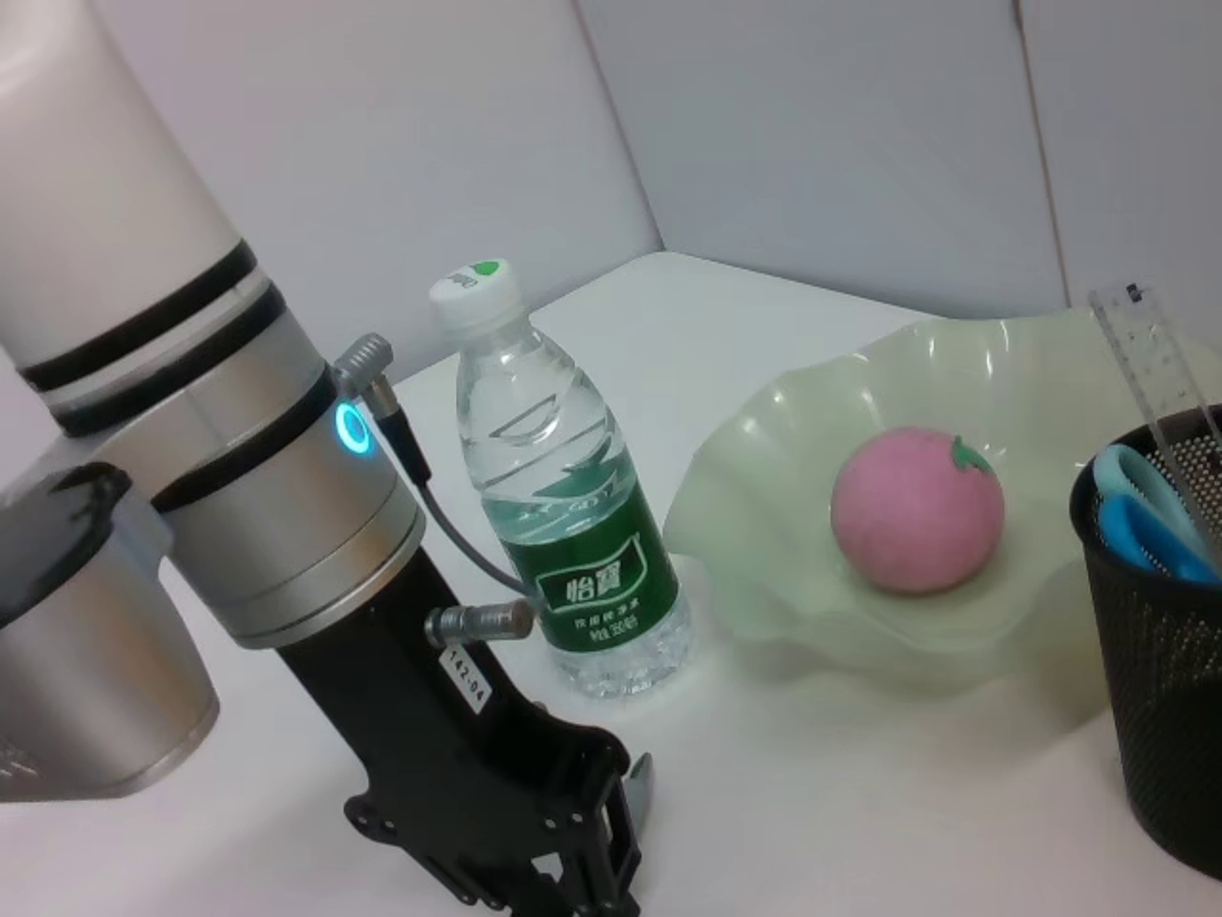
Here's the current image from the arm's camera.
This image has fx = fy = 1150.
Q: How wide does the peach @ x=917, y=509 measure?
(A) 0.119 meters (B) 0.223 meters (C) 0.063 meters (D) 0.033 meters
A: C
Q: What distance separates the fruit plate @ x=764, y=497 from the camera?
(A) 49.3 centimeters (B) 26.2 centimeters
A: A
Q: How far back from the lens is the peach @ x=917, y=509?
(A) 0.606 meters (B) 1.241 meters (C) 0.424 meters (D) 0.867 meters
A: C
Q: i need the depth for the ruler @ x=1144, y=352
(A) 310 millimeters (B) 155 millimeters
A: A
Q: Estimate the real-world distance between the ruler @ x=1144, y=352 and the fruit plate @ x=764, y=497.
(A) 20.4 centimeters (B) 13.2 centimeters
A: A
